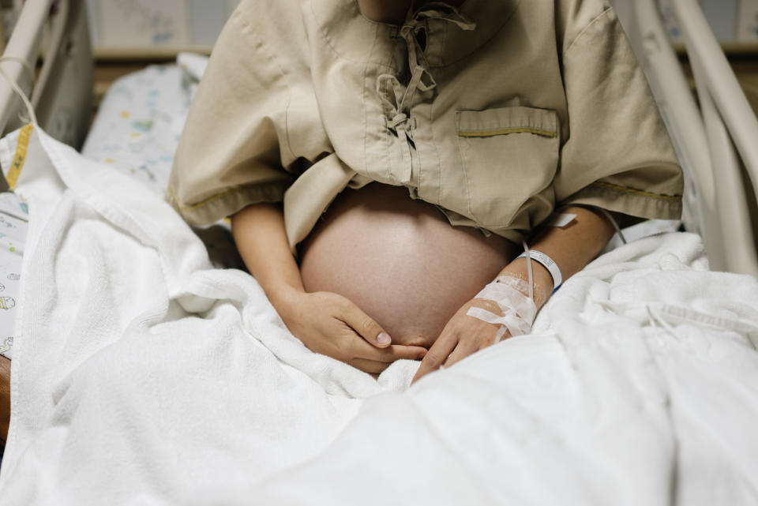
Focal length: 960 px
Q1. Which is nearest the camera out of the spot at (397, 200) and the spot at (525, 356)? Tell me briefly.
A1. The spot at (525, 356), I think.

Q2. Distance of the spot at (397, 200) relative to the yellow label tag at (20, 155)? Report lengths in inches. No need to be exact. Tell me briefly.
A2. I'd say 19 inches.

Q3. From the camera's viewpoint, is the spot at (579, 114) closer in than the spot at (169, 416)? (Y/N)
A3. N

